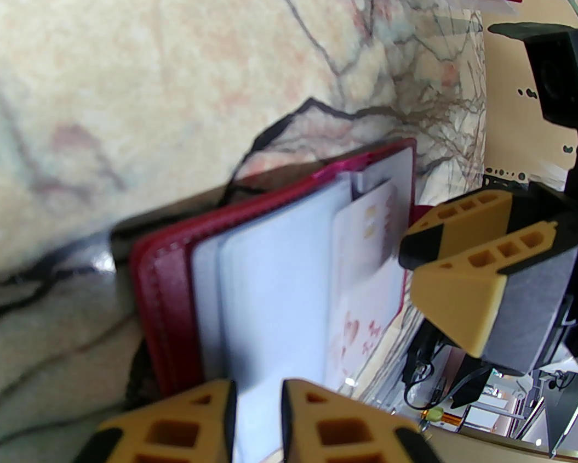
Hey, which is nearer the camera, the surface at (136, 266) or the surface at (524, 32)? surface at (136, 266)
nearer the camera? the surface at (469, 340) or the surface at (86, 393) surface at (86, 393)
If I'm looking through this camera, how far away is the surface at (479, 312), in cm? Digits only. 11.4
Let me know the depth of the surface at (190, 222). In cm, please. Digits only. 7.2
Any idea how far the surface at (366, 304) is from the surface at (86, 393), in cm? Digits only. 11.4
Give the depth of the surface at (366, 304) relative to the camera. In cm, please. Digits only. 15.0
Not the pixel distance, the real one: how far is the surface at (136, 266) from the surface at (524, 32), in cm? Digits only. 64.2
